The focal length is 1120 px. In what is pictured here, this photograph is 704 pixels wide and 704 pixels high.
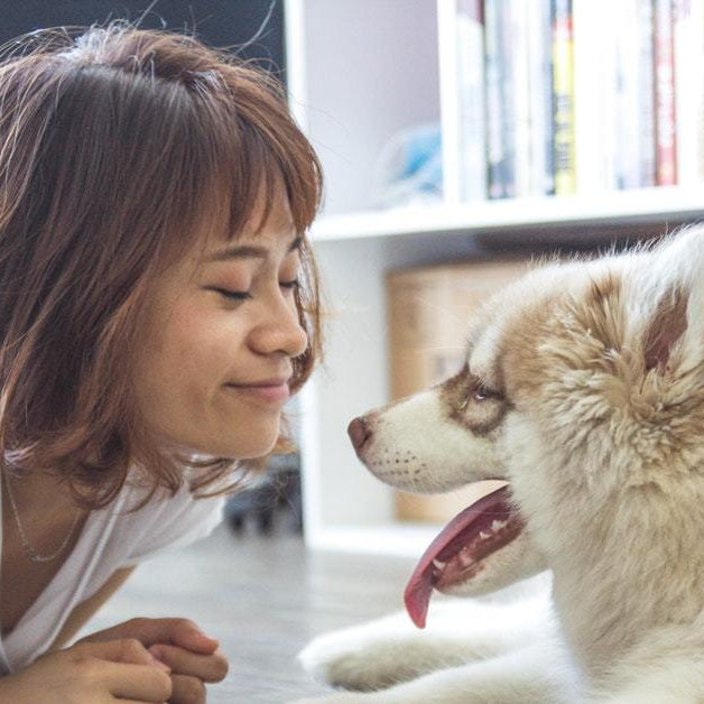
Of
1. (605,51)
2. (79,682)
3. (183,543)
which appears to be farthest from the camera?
(605,51)

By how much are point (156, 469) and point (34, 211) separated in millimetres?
291

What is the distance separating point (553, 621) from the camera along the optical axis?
1.19 meters

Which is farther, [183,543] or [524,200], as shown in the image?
[524,200]

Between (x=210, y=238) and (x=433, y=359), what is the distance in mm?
1371

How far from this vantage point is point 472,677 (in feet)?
3.93

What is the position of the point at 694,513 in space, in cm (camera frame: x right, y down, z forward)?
(29, 14, 94)

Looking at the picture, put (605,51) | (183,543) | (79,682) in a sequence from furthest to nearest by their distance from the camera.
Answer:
1. (605,51)
2. (183,543)
3. (79,682)

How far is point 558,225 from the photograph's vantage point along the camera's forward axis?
219cm

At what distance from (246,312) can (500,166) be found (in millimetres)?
1260

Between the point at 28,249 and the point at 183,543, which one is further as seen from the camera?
the point at 183,543

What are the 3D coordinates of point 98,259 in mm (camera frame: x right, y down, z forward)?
(-244, -89, 1083)

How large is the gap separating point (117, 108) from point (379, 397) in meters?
1.53

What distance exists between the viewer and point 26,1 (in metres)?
2.38

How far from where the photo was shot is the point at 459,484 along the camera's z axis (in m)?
1.14

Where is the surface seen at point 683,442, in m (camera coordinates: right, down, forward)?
(0.28, 0.08, 0.95)

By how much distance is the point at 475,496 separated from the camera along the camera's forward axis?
1.99 metres

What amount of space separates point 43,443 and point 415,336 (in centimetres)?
145

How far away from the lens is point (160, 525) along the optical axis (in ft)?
4.70

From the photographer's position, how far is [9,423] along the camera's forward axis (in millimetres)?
1102

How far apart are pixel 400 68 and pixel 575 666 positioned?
1.89 meters

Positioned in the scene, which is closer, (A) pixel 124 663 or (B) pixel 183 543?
(A) pixel 124 663

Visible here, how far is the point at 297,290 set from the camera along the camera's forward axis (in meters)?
1.37
